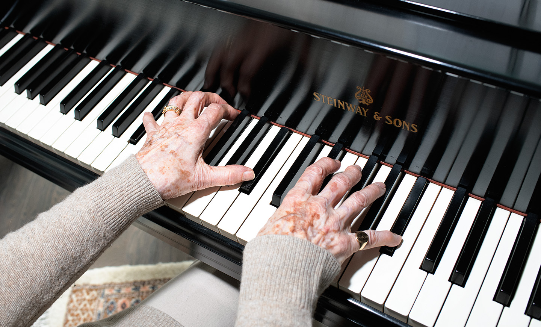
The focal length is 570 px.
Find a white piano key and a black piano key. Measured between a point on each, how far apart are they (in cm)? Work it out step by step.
White piano key: pixel (415, 261), depth ≈ 58.0 cm
Black piano key: pixel (516, 260), depth ≈ 56.4 cm
Gap in the image plane ≈ 9.6 cm
Depth gap = 58.0 - 56.4 = 1.6 cm
Total distance = sqrt(gap in the image plane^2 + depth gap^2) = sqrt(9.6^2 + 1.6^2) = 9.7 cm
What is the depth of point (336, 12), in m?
0.582
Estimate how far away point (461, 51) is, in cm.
53.2
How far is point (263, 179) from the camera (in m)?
0.640
